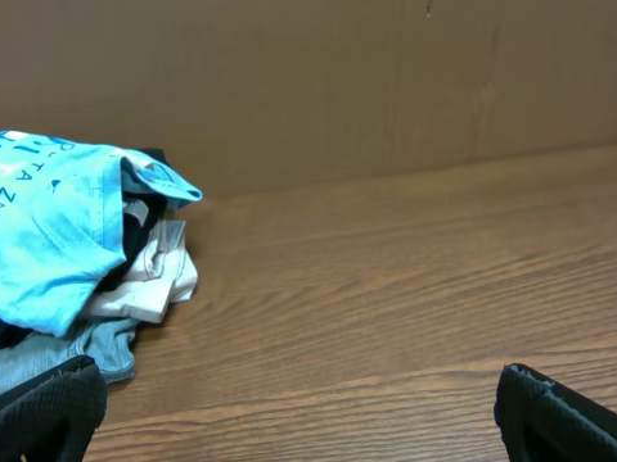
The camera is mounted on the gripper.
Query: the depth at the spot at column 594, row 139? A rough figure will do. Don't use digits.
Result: Sixty-seven centimetres
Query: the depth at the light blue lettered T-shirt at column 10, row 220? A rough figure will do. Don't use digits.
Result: Thirty-two centimetres
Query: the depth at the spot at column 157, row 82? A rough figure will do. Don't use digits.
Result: Fifty-one centimetres
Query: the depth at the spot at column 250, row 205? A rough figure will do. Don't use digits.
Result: Fifty-eight centimetres
